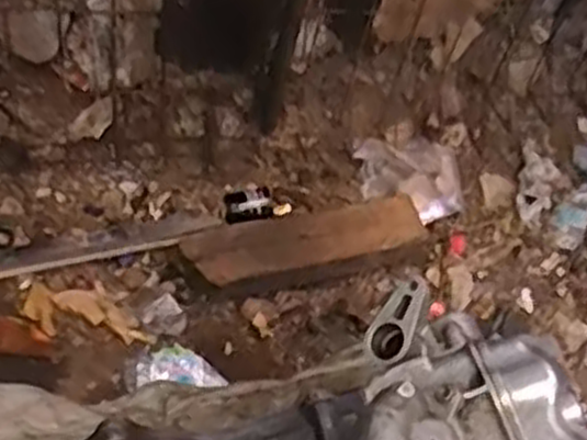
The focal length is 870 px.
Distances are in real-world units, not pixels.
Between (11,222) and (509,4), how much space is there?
95.6 centimetres

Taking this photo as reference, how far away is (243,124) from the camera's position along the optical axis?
1599 millimetres

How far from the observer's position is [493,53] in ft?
5.47

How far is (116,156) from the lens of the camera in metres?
1.57

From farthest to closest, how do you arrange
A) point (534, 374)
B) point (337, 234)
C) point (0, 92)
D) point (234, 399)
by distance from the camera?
point (337, 234) → point (0, 92) → point (234, 399) → point (534, 374)

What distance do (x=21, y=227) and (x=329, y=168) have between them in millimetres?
577

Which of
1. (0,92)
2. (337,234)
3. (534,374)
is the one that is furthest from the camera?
(337,234)

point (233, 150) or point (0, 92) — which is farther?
point (233, 150)

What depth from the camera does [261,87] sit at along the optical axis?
60.84 inches

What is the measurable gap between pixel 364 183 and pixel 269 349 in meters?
0.36

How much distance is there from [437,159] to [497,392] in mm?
1047

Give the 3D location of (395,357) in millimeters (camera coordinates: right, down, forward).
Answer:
(81, 109, 701)

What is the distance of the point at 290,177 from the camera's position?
1.66 m

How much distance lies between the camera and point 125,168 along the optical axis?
157.8cm

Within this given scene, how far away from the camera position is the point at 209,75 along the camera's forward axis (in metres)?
1.52

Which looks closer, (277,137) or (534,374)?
(534,374)

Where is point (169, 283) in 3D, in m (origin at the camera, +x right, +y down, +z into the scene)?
(-0.218, 0.112, 1.527)

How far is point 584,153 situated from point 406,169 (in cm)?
39.4

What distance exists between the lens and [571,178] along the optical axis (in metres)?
1.78

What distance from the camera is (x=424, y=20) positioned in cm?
150.1

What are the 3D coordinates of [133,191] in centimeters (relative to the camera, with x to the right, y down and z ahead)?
(-29.3, -5.2, 158.3)

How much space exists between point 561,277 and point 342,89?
551mm

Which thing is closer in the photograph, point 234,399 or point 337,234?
point 234,399
